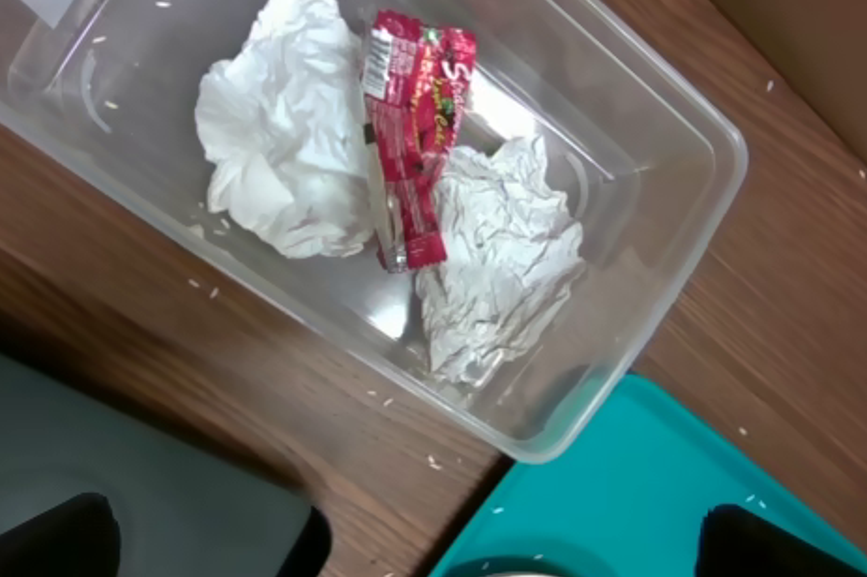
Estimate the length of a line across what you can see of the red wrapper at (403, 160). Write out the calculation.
True size ~ 13.2 cm
Edge pixels: (387, 268), (424, 25)
Apparent size = sqrt((424 - 387)**2 + (268 - 25)**2) = 246 px
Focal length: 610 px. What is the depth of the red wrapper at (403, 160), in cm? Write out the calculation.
Depth = focal length * true size / apparent size = 610 * 13.2 / 246 = 32.7 cm
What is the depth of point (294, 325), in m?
0.355
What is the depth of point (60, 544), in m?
0.080
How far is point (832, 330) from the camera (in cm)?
43.0
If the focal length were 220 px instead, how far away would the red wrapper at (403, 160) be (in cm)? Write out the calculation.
Depth = focal length * true size / apparent size = 220 * 13.2 / 246 = 11.8 cm
